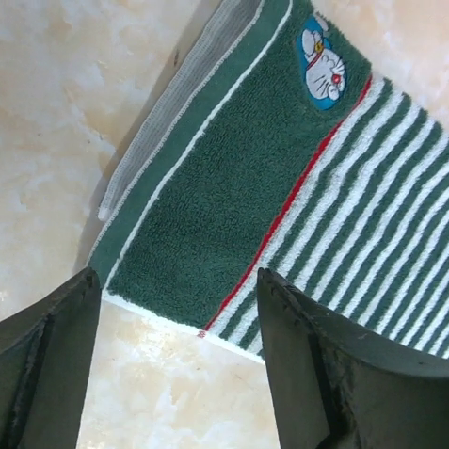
To line the gripper up with the green terry, it needs to move 7.5 cm right.
Along the gripper's pointing direction, the green terry lies ahead of the fingertips by 9.4 cm.
